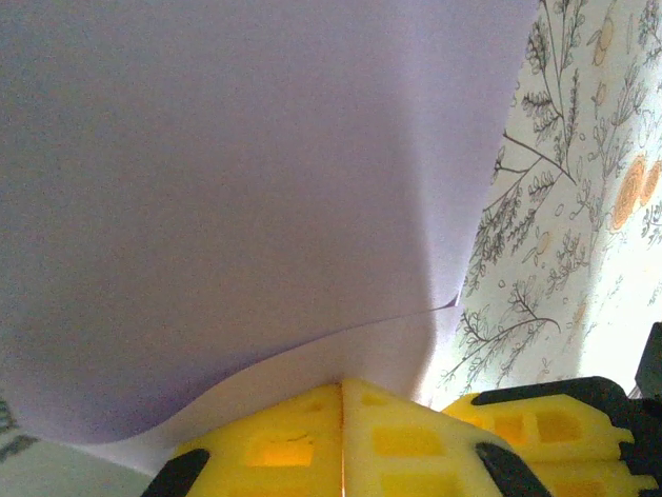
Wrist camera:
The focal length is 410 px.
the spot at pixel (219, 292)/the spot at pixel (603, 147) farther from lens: the spot at pixel (603, 147)
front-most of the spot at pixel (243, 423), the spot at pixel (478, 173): the spot at pixel (243, 423)
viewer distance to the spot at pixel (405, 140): 82 mm
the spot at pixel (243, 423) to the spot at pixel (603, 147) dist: 167 mm
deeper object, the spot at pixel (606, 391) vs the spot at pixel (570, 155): the spot at pixel (570, 155)
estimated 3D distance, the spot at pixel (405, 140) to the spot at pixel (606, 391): 87 mm
